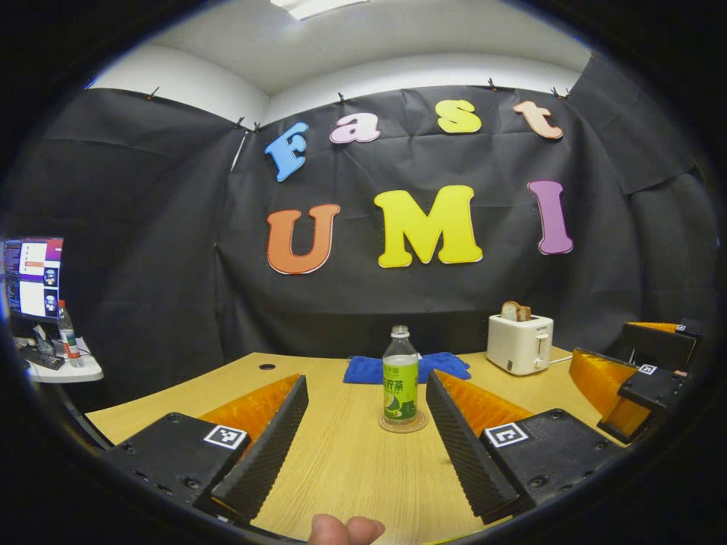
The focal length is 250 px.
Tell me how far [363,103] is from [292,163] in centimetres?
49.2

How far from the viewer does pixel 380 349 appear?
0.744 m

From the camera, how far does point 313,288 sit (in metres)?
0.782

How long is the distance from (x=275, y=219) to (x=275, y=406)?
0.881 m

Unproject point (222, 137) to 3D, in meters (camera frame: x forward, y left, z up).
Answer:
(0.855, 0.703, 0.766)

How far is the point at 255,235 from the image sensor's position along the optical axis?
86.1 cm

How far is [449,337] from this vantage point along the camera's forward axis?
0.698 metres

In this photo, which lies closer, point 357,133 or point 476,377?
point 476,377

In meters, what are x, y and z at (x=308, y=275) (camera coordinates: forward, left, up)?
(0.793, 0.185, -0.013)

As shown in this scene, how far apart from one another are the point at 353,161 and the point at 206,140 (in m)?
0.735

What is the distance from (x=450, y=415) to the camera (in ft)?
0.295

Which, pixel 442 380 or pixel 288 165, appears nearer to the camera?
pixel 442 380

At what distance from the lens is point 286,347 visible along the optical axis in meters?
0.806

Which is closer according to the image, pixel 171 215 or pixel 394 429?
pixel 394 429

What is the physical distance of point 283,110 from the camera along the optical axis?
107.4cm

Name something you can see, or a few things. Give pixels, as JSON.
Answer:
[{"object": "bench", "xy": [351, 469]}]

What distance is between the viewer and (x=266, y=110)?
112.6 centimetres

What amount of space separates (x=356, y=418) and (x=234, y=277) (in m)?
0.735
